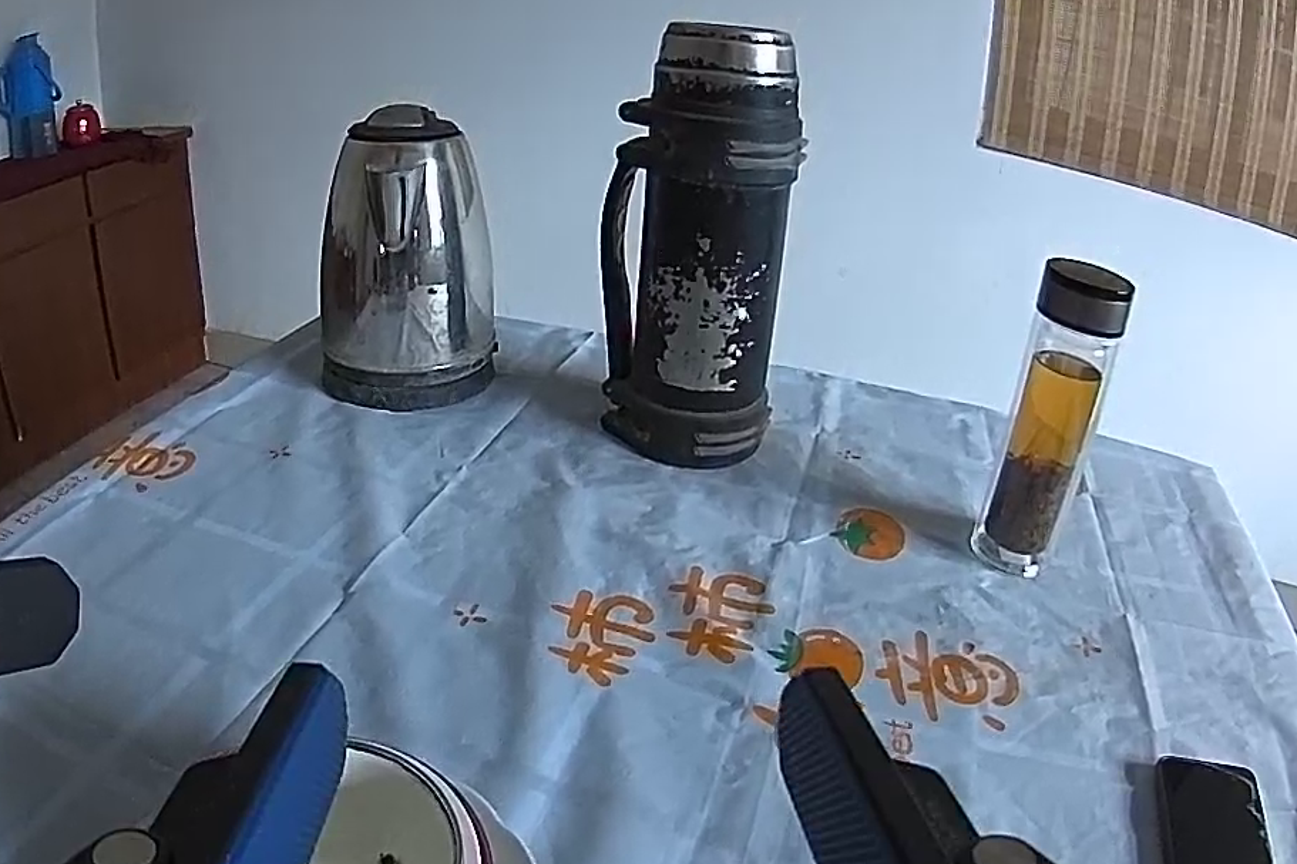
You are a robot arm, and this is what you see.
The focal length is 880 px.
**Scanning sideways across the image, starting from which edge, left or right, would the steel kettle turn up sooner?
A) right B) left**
B

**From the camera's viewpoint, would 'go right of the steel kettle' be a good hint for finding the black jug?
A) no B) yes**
B

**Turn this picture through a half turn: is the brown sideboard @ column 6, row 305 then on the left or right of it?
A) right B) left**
A

